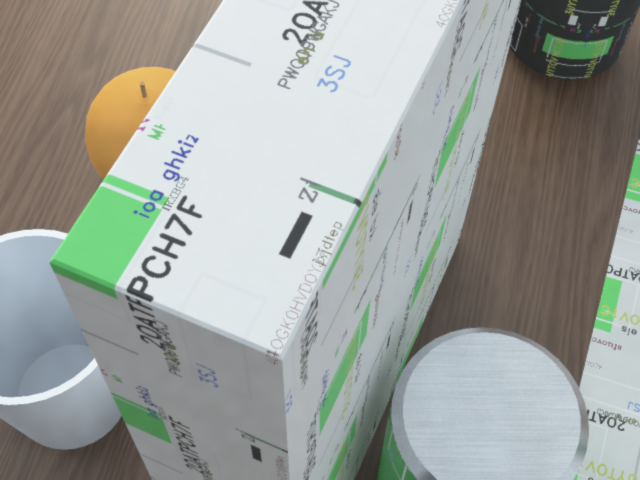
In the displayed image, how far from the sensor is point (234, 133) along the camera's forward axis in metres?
0.225

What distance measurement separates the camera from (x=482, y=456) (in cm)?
36.3

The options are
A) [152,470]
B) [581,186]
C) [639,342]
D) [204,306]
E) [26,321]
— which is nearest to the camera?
[204,306]

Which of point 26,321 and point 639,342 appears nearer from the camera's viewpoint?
point 26,321

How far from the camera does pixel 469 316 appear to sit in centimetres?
51.3

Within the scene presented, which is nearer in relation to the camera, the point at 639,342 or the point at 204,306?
the point at 204,306

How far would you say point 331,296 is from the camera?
0.739 ft

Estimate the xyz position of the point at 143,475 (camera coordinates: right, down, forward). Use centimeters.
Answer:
(-8.3, 11.1, 47.0)

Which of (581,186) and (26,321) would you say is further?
(581,186)

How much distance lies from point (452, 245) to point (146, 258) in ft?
1.031

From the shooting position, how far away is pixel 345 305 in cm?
24.9

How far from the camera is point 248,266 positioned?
208 mm

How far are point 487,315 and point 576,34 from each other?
0.543 feet

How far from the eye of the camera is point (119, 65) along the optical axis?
59.3cm

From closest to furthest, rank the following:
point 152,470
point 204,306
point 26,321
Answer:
point 204,306
point 152,470
point 26,321

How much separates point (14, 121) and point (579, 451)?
0.369 metres

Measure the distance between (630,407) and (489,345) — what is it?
0.463ft

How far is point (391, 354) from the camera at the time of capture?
1.354ft

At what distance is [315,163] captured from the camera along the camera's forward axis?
0.221m

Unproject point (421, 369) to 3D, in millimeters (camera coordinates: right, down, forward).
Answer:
(39, 49, 380)

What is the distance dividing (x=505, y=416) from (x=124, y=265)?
20.5cm

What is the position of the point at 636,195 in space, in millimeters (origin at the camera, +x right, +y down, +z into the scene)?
(174, -24, 550)

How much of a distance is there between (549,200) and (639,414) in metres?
0.127
